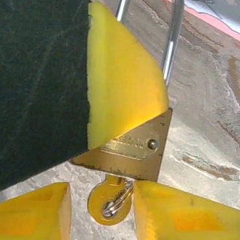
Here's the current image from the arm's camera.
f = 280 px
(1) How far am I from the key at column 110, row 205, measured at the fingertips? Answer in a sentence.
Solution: Measured at the fingertips, my distance to the key at column 110, row 205 is 10 millimeters.
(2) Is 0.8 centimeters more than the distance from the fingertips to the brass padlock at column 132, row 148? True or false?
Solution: False
